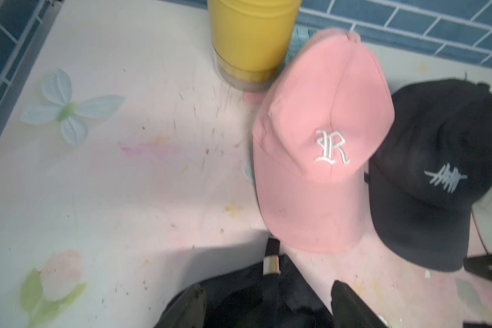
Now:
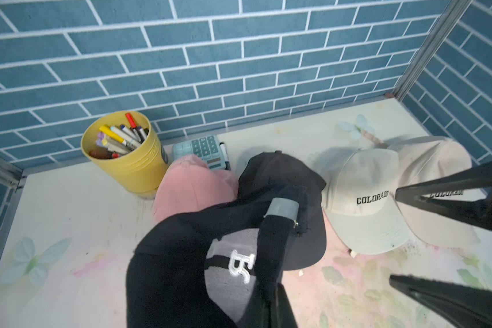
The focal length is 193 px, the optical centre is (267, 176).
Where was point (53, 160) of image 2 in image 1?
out of view
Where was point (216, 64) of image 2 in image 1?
out of view
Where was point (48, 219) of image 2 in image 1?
[94, 57]
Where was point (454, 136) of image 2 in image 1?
out of view
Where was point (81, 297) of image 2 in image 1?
[129, 186]
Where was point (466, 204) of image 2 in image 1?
moved
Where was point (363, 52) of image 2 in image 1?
out of view
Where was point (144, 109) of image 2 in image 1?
out of view
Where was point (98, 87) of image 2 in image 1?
out of view
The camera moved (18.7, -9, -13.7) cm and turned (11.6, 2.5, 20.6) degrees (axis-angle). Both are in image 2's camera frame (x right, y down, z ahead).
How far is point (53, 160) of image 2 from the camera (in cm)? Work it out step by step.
In image 1: out of view, so can't triangulate
Depth by eye ≈ 46.8 cm
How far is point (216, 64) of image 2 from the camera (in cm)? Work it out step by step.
In image 1: out of view, so can't triangulate
Depth by eye ≈ 44.2 cm
